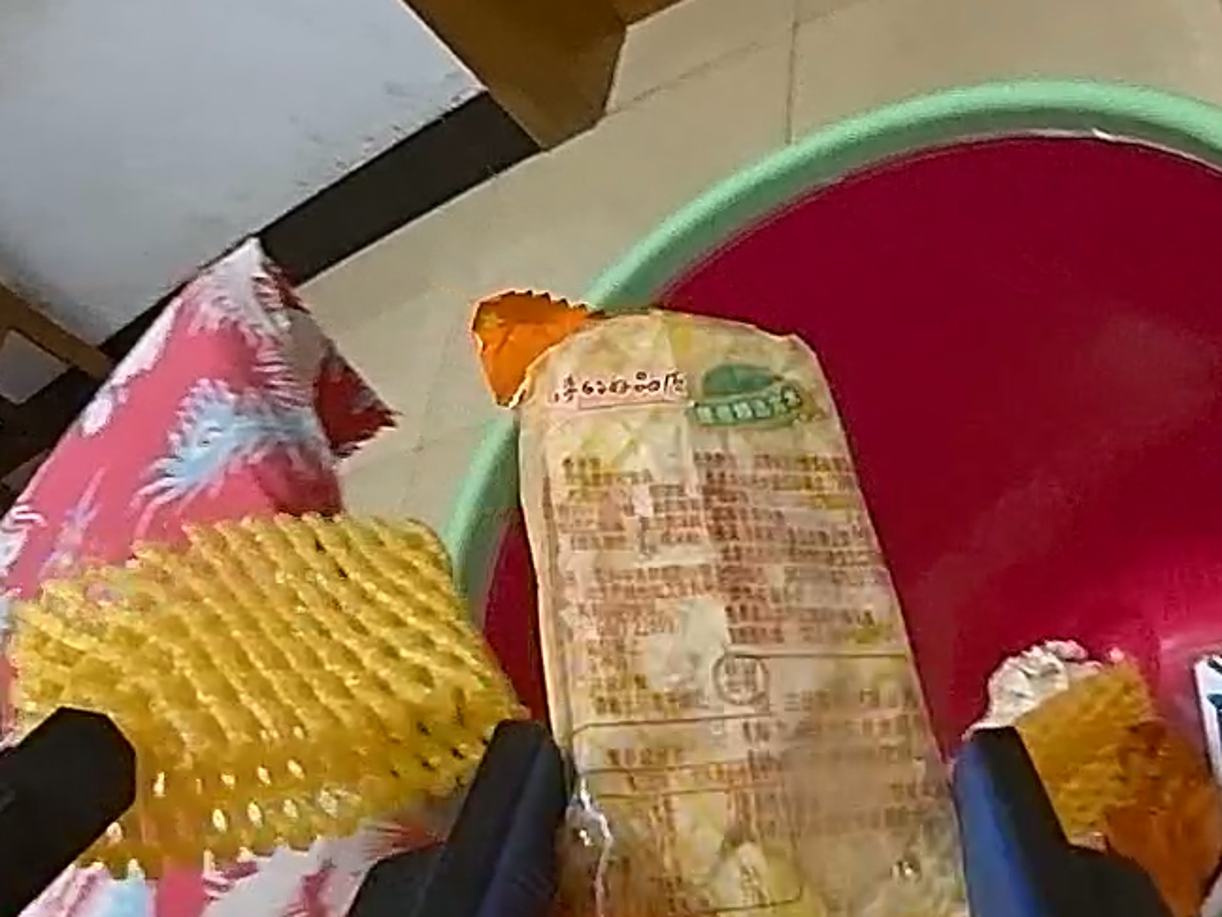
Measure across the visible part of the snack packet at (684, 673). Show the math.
Actual size ~ 3.9 cm
Endpoints: (547, 688), (907, 651)
Apparent size = sqrt((907 - 547)**2 + (688 - 651)**2) = 362 px
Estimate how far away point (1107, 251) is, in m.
0.279
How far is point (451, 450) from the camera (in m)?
1.320
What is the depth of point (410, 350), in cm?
150.4
